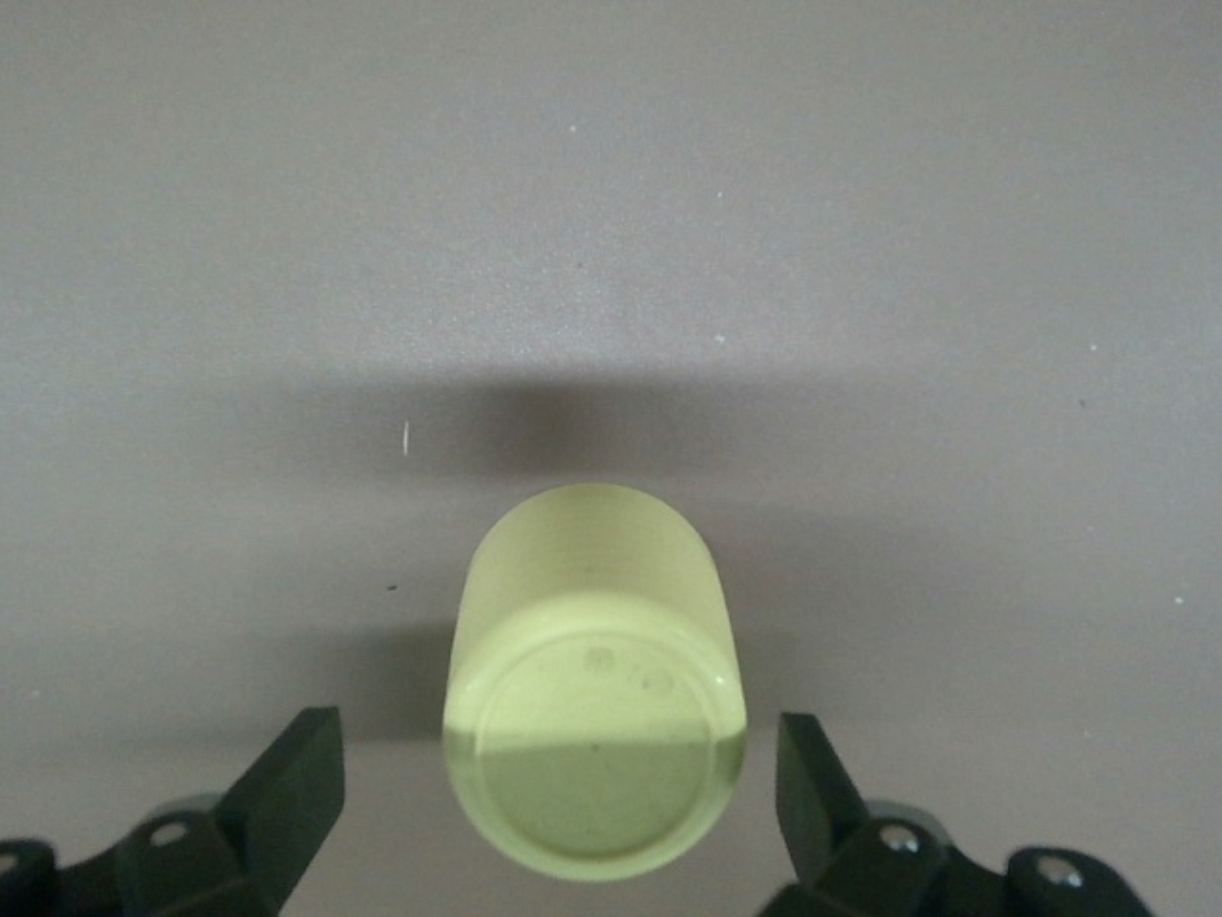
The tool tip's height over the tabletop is 0.052 m.
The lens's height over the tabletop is 0.210 m.
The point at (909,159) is 0.000 m above the tabletop.
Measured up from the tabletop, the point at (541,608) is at 0.078 m.
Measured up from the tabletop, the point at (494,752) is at 0.081 m.
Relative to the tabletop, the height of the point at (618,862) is 0.080 m.
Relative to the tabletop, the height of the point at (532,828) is 0.081 m.
